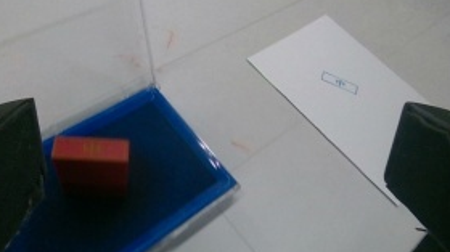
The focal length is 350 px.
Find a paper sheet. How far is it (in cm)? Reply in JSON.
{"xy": [346, 92], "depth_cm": 27.4}
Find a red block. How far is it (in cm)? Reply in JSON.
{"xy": [90, 159], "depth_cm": 14.9}
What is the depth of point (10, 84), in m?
0.225
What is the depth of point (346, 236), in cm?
21.3
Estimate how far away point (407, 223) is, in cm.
22.5
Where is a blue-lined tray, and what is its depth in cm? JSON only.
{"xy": [85, 236], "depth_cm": 17.3}
